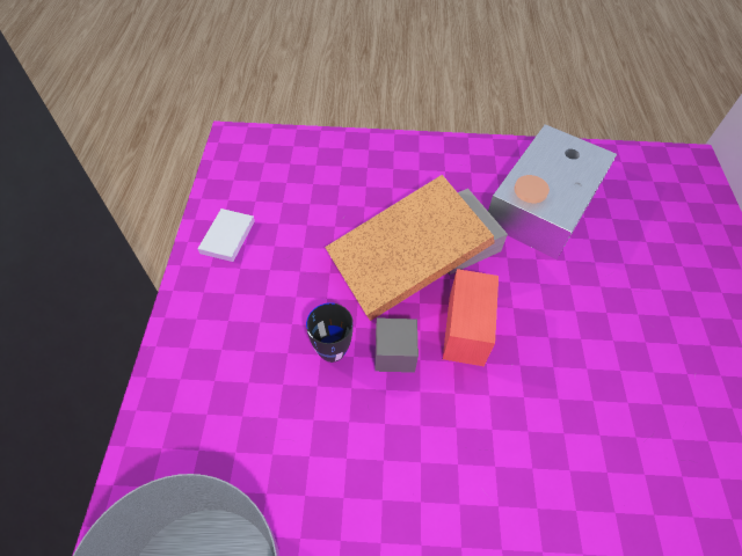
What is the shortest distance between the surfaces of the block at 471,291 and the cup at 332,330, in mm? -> 107 mm.
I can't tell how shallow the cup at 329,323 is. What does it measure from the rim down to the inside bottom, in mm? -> 62 mm.
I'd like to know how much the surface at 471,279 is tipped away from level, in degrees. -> 0 degrees.
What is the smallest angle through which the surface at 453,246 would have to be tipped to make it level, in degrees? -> 17 degrees.
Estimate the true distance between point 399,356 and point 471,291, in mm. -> 115 mm.
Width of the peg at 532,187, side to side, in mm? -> 45 mm.
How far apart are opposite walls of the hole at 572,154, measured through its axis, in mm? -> 21 mm.
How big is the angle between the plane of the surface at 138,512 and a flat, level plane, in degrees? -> 85 degrees.
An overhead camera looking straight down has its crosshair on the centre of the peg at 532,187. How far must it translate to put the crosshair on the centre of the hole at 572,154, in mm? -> 101 mm.
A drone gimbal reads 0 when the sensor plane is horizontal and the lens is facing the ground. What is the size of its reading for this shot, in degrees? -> 34 degrees.
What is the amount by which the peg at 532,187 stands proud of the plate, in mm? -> 7 mm.
